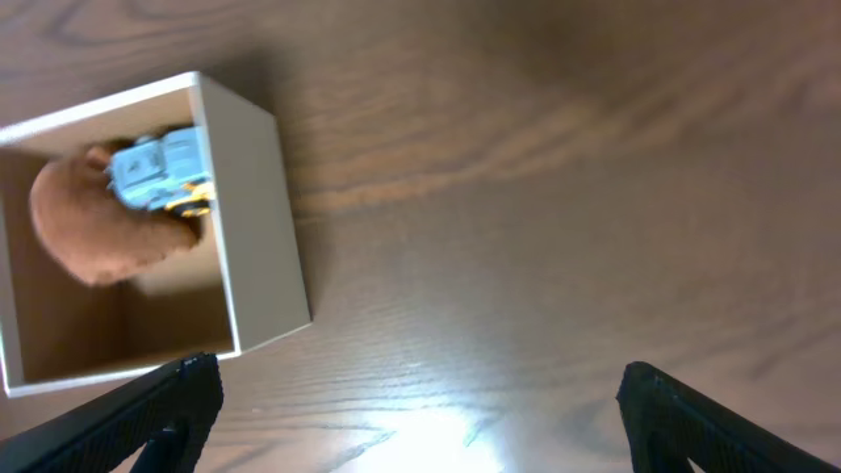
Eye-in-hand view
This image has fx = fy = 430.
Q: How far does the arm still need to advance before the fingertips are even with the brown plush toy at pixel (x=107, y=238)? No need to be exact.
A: It's 21 centimeters.
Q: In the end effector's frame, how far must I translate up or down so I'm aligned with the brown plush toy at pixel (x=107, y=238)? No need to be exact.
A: Move the gripper 6 centimeters down.
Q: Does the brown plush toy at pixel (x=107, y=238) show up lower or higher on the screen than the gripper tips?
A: In the image, the brown plush toy at pixel (x=107, y=238) appears higher than the gripper tips.
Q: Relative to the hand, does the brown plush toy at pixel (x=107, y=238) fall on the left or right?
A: Left.
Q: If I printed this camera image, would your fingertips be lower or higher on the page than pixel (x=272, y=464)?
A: The fingertips are higher in the camera image.
